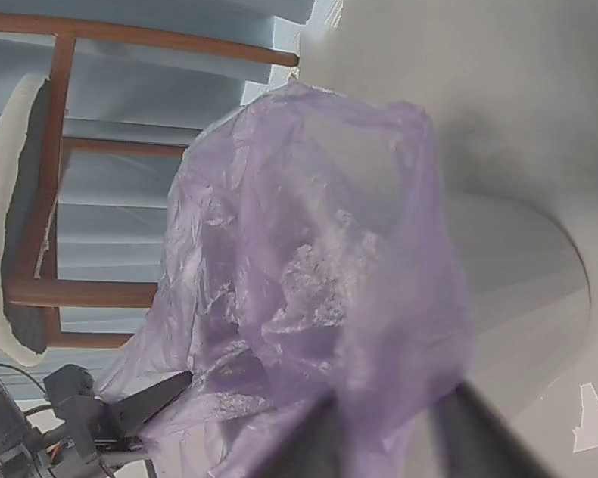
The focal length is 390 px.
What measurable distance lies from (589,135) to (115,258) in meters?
1.250

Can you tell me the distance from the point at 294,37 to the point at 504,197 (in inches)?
20.74

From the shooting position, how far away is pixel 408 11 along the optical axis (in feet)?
1.340

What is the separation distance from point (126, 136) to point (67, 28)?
32.8cm

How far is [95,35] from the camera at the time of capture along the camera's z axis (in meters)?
0.516

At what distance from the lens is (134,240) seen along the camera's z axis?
1094 millimetres

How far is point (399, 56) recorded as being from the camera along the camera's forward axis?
427mm

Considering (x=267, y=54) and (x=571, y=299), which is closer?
(x=571, y=299)

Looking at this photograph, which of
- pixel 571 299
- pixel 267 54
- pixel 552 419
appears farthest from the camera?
pixel 267 54

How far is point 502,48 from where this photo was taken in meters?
0.307

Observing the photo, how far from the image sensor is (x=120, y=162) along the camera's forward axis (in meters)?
0.905

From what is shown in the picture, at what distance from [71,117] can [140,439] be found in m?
0.662

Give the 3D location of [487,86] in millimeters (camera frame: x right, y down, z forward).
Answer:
(177, -146, 326)

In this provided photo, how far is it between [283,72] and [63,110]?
378 mm

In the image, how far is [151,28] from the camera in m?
0.574

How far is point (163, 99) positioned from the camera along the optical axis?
765 mm

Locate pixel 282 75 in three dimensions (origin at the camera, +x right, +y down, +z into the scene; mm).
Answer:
(-39, -303, 704)

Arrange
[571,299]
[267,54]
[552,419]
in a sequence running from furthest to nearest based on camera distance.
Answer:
[267,54], [552,419], [571,299]

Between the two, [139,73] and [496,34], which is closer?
[496,34]

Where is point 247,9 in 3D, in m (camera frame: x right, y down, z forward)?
(-0.095, -0.354, 0.564)

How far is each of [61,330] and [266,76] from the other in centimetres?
58.7

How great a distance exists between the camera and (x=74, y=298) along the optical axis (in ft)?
1.295
